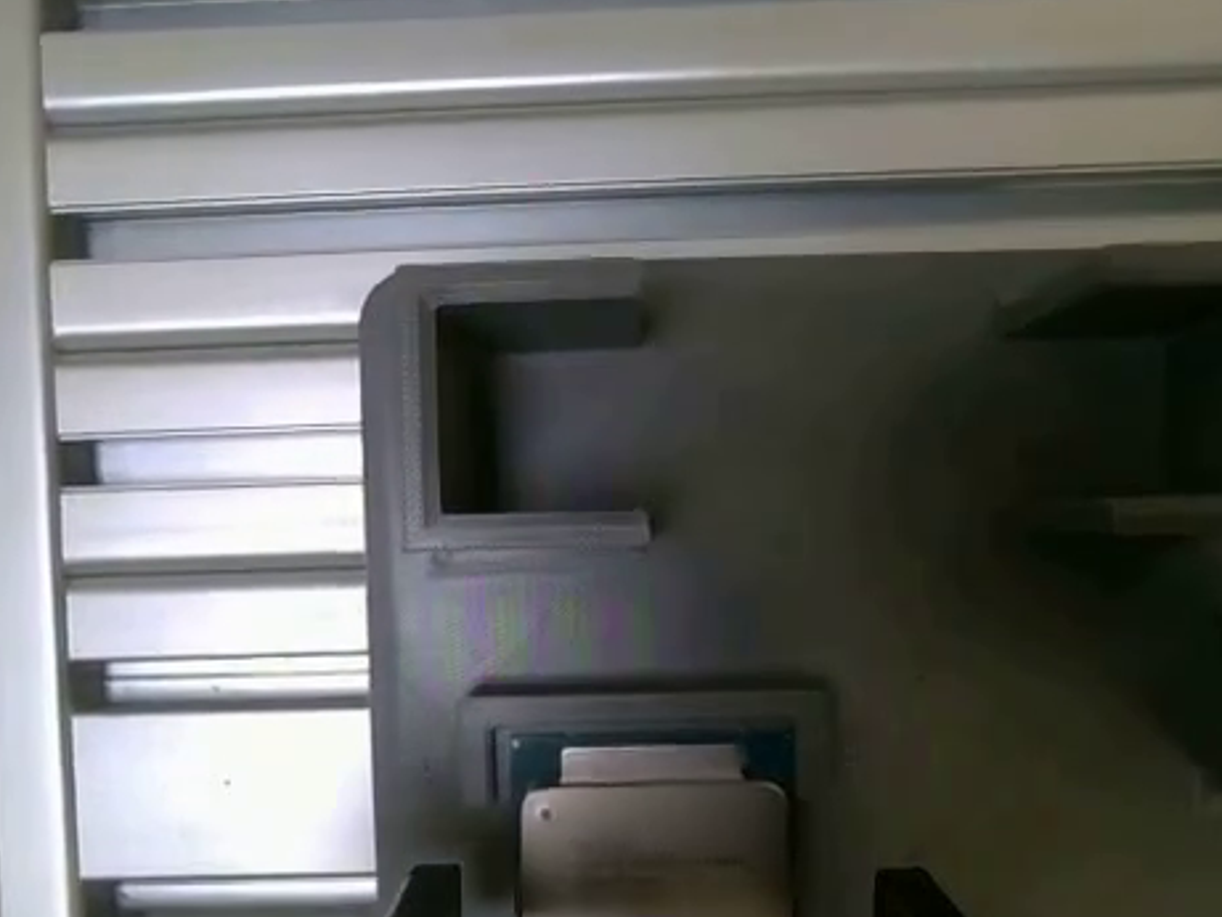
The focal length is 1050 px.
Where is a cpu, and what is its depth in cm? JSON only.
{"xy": [650, 907], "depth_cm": 16.1}
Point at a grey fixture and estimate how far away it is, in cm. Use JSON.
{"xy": [910, 634], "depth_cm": 17.3}
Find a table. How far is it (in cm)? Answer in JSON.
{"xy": [223, 184], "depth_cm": 18.0}
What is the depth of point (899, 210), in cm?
17.8
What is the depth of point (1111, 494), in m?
0.171
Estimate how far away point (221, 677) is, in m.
0.185
